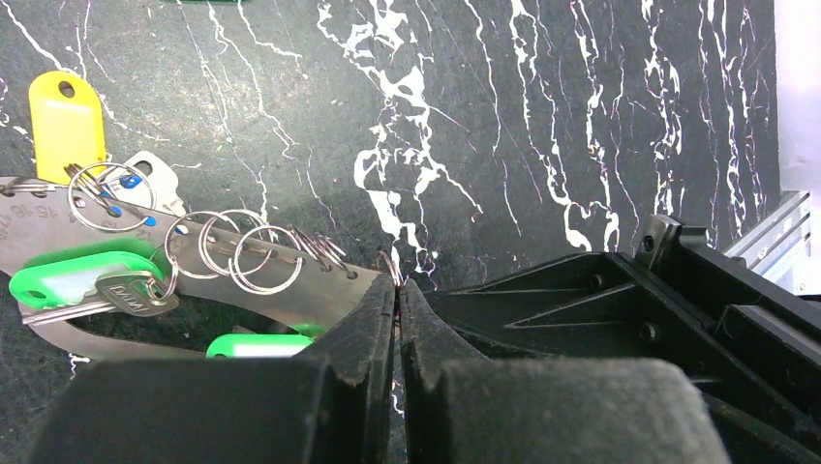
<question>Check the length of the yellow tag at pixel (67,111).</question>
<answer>Maybe 33 mm.</answer>
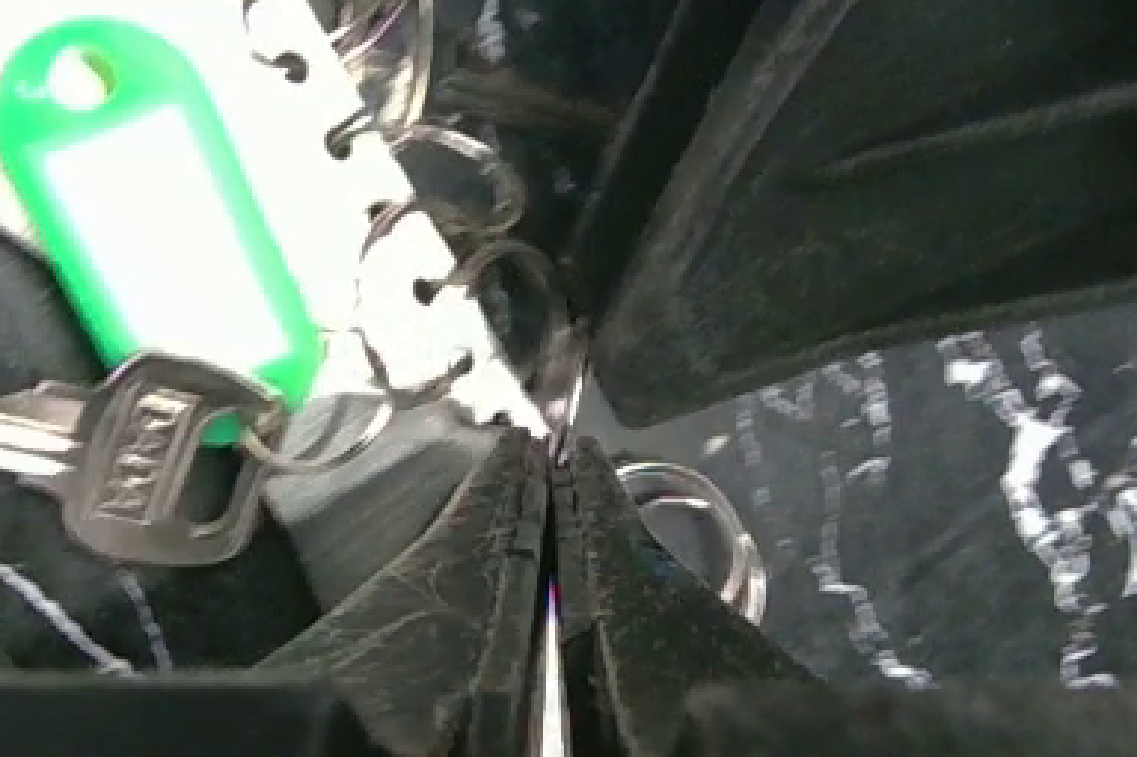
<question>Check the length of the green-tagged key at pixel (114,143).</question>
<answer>Maybe 39 mm.</answer>
